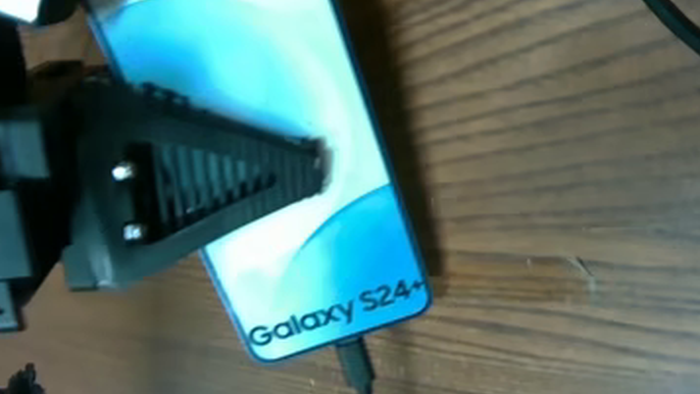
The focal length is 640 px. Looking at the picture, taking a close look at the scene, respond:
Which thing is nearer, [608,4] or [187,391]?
[608,4]

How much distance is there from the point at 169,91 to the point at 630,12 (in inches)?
5.79

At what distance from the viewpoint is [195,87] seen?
0.702ft

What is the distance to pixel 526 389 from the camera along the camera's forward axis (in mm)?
250

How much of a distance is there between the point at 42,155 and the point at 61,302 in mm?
357

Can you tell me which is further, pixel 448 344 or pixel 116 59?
pixel 448 344

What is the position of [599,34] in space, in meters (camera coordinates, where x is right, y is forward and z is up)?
(0.077, 0.190, 0.050)

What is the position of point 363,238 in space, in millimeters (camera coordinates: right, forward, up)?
(6, 237, -15)

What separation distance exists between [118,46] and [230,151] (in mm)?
50

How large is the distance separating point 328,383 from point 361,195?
0.445ft

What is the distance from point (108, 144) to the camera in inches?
7.82

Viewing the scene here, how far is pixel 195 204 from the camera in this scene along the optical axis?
21.5 cm

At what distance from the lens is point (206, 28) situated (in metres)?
0.208

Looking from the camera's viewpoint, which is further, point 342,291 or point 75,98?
point 342,291

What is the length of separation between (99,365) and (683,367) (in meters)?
0.419

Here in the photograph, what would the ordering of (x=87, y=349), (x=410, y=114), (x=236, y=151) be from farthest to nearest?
(x=87, y=349)
(x=410, y=114)
(x=236, y=151)

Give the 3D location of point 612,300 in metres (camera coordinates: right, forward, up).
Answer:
(0.091, 0.215, -0.036)

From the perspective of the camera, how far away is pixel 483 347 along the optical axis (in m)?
0.257

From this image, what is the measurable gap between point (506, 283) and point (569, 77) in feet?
0.270

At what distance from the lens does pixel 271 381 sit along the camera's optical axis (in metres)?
0.357

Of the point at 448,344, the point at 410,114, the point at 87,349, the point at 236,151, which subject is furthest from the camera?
the point at 87,349

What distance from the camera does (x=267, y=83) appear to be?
21.5 centimetres

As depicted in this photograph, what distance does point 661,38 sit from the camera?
179 mm
